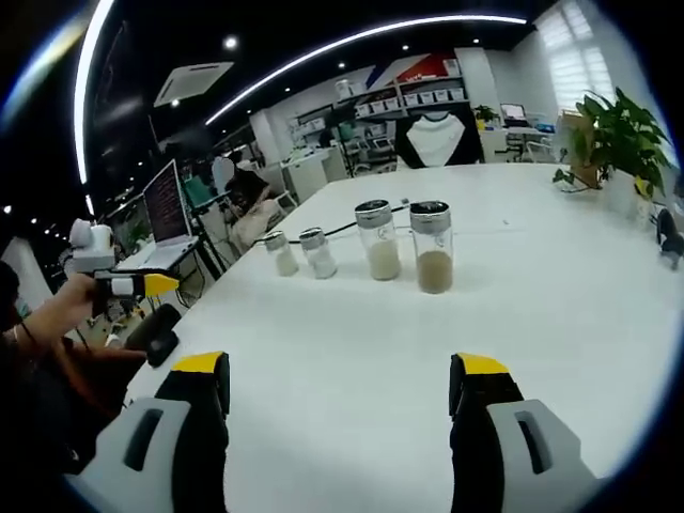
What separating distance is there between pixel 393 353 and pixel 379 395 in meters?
0.059

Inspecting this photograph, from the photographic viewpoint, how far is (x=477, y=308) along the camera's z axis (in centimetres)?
25.8

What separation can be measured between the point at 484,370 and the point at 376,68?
18.074 feet

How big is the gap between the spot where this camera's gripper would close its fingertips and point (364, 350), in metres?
0.156

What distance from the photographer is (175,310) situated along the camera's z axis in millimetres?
893

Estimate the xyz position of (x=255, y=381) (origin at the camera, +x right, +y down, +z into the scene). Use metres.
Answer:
(-0.116, 0.174, 0.264)

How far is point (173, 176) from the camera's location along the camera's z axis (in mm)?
487

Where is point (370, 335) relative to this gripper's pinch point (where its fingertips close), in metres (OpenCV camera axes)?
(0.030, 0.050, 0.158)

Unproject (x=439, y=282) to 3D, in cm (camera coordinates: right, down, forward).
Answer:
(14.4, 3.8, 30.0)

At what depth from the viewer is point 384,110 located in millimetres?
3940

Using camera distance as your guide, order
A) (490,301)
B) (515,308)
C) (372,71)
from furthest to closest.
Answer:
(372,71) → (490,301) → (515,308)

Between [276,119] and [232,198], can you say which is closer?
[232,198]

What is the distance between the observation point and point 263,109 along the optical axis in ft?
14.811

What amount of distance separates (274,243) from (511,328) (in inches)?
17.00

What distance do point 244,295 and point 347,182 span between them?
0.787 metres

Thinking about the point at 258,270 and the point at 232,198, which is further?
the point at 232,198

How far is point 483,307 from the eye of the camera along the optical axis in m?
0.256

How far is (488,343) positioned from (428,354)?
7.8cm

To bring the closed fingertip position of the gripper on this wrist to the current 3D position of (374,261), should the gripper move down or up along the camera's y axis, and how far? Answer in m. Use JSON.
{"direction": "up", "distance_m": 0.047}

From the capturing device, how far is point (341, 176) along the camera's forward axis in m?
3.972

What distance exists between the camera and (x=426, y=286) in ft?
1.027

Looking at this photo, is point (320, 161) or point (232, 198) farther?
point (320, 161)

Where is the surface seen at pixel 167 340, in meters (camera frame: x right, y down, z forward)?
(-0.374, 0.183, 0.358)

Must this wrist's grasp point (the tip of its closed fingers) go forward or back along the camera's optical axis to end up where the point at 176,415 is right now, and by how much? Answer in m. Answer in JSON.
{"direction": "back", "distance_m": 0.080}

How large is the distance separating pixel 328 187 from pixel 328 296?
807 millimetres

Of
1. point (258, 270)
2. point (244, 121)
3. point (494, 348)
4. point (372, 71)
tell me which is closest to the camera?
point (494, 348)

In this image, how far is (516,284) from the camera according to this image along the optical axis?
0.849ft
